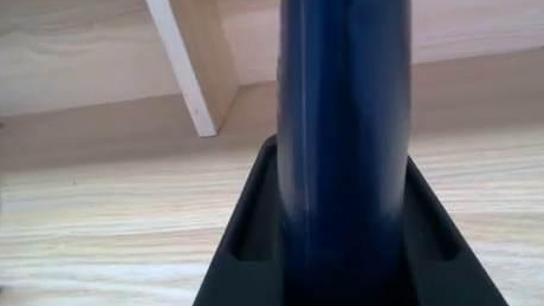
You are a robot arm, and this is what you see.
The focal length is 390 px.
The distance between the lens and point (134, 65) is 459 mm.
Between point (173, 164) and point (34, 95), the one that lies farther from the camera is point (34, 95).
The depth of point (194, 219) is 279 mm.
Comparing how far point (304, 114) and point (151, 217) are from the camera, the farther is point (151, 217).
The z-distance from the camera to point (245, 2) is 370 mm.
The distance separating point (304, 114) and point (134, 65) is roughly 438 mm.
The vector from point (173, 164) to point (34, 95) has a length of 289 mm.
